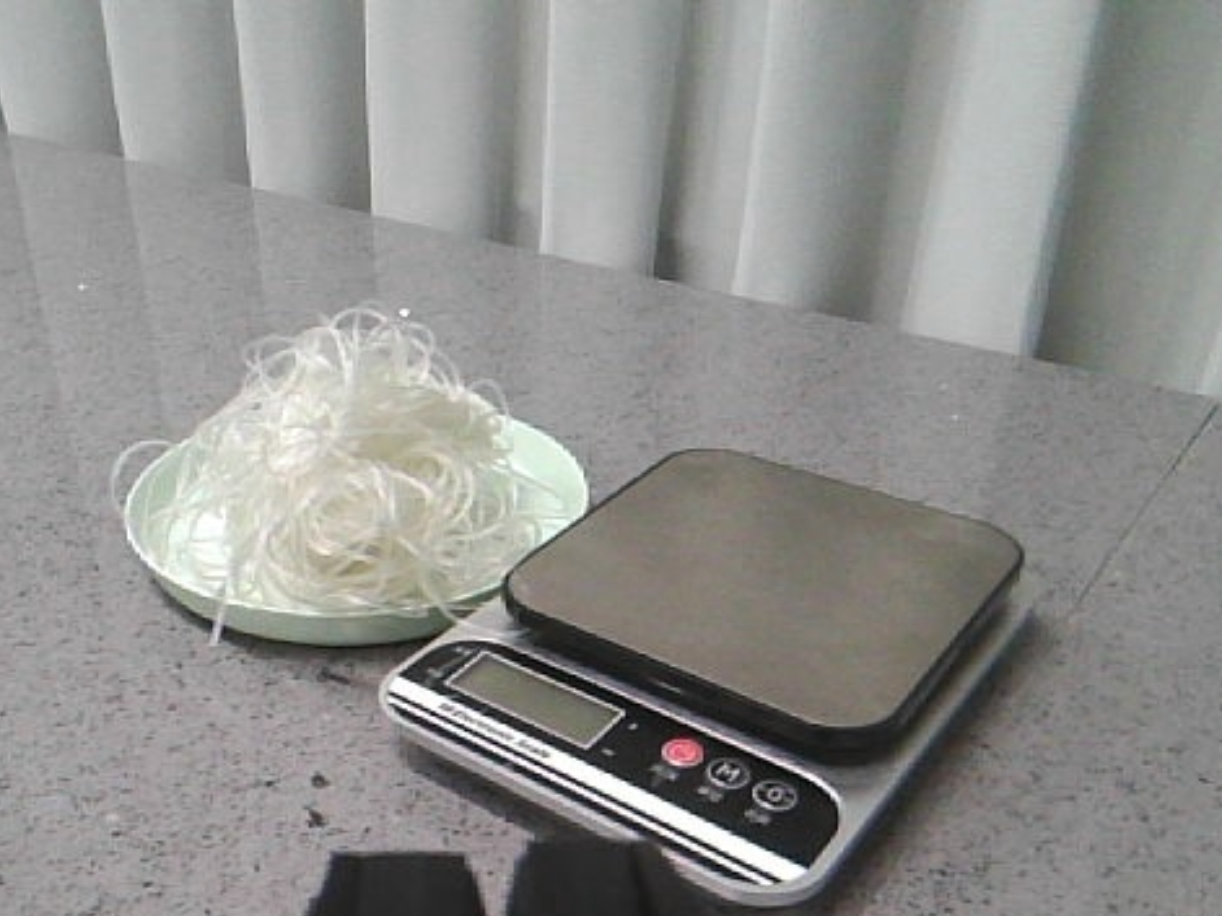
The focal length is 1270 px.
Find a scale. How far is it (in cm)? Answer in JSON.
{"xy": [727, 662], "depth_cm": 39.2}
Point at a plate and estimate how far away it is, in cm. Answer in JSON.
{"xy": [193, 572], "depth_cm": 48.3}
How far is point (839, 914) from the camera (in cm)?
35.2
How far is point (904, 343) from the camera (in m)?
0.684
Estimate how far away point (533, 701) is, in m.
0.399
